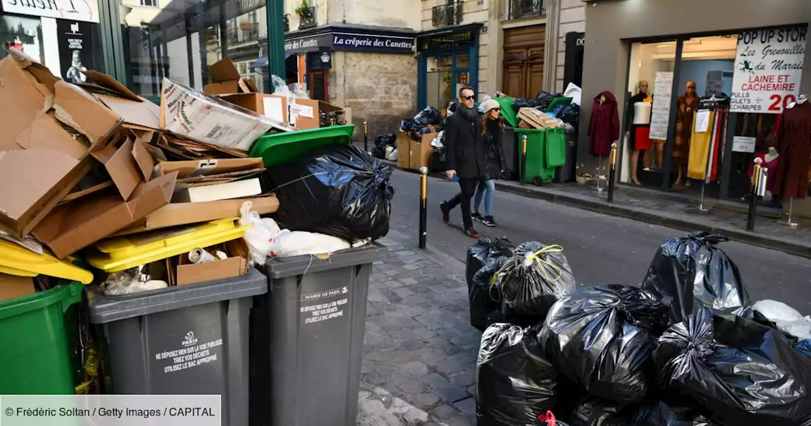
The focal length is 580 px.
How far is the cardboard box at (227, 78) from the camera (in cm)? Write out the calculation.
Endpoints: (203, 90), (258, 90)
Real size: about 36.8 cm
Apparent size = 258 - 203 = 55 px
Depth = focal length * real size / apparent size = 580 * 36.8 / 55 = 388.1 cm
